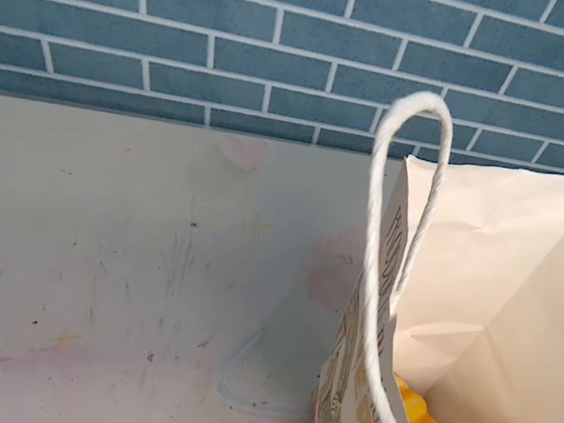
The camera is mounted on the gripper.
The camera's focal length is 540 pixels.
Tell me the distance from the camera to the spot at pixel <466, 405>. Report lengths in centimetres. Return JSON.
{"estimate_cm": 35.1}
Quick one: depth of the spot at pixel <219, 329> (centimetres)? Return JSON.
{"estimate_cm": 47.8}
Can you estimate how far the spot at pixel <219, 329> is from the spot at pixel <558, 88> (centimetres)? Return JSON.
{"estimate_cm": 44.2}
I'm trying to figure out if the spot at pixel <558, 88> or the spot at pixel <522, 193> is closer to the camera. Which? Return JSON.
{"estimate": "spot at pixel <522, 193>"}
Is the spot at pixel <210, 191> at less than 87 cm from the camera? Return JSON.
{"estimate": true}
